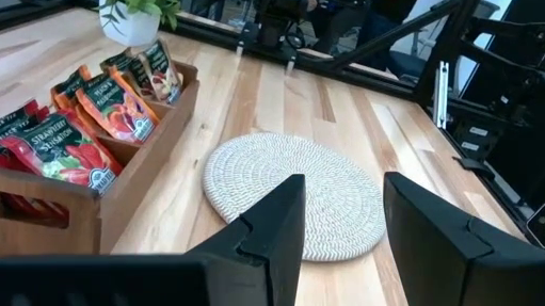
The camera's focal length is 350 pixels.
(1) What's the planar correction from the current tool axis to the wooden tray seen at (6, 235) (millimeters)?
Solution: 203 mm left and 79 mm down.
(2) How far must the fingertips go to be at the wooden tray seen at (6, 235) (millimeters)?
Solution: 233 mm.
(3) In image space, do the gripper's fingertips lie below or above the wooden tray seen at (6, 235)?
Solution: Above.
